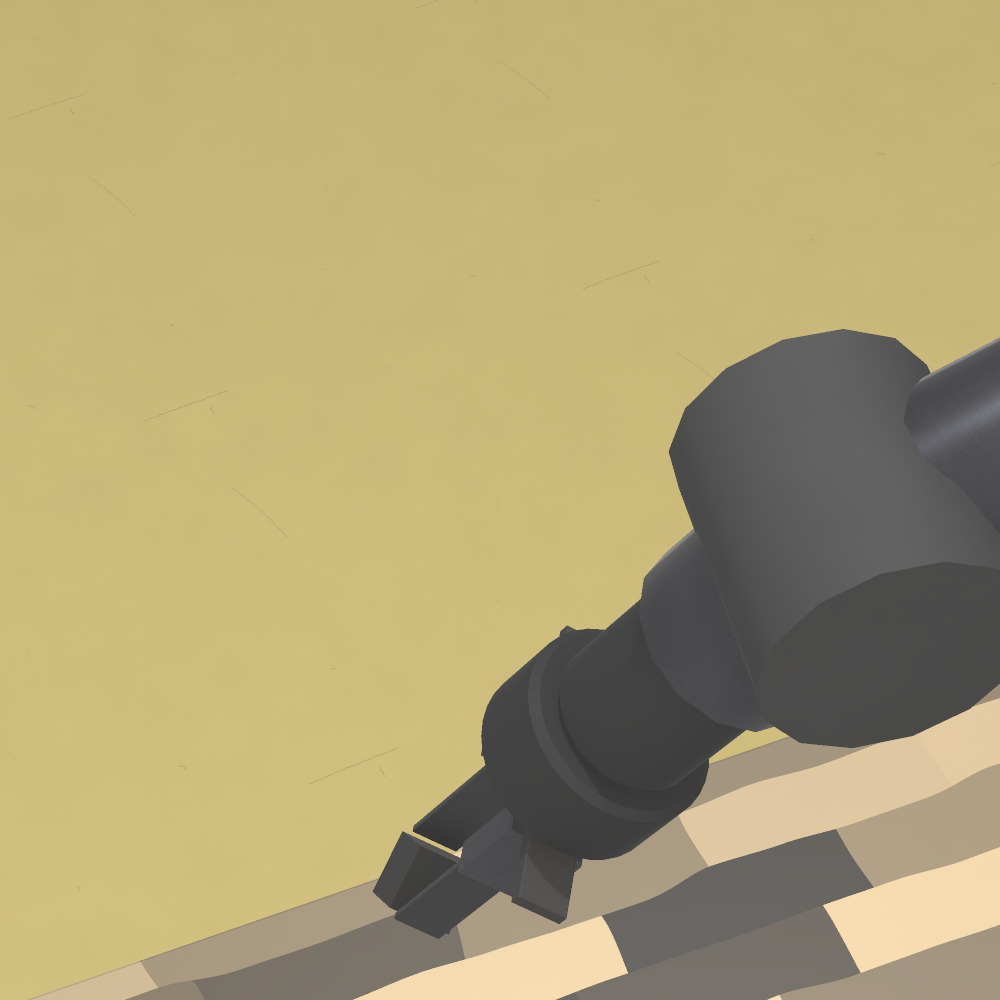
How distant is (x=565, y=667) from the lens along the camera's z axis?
1084mm

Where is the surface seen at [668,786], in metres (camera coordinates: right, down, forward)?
(0.059, 0.100, 1.074)

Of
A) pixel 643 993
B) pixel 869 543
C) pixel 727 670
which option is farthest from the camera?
pixel 643 993

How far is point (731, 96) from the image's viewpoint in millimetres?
2791

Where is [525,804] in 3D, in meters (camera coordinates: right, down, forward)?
(0.009, 0.107, 1.078)

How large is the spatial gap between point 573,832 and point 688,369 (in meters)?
1.52

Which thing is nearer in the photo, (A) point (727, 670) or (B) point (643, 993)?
(A) point (727, 670)

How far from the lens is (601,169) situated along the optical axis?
2.73m

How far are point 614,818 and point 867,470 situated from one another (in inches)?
7.20

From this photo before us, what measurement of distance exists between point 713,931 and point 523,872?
0.33 metres

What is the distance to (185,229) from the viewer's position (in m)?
2.68

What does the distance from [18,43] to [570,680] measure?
6.225 ft

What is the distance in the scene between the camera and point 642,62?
282.1 cm

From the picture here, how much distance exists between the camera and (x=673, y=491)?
8.166 feet

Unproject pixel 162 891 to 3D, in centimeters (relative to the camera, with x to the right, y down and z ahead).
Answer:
(-24.7, 28.6, 224.5)

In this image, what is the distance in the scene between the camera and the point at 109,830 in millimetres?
2279

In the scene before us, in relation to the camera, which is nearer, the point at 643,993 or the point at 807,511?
the point at 807,511

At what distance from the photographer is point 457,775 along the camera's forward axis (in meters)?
2.31

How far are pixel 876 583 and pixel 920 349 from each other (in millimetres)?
1686

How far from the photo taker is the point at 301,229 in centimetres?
268.4

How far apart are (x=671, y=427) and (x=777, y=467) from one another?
1.57 m

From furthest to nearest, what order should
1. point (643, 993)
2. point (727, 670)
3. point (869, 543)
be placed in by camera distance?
point (643, 993) → point (727, 670) → point (869, 543)
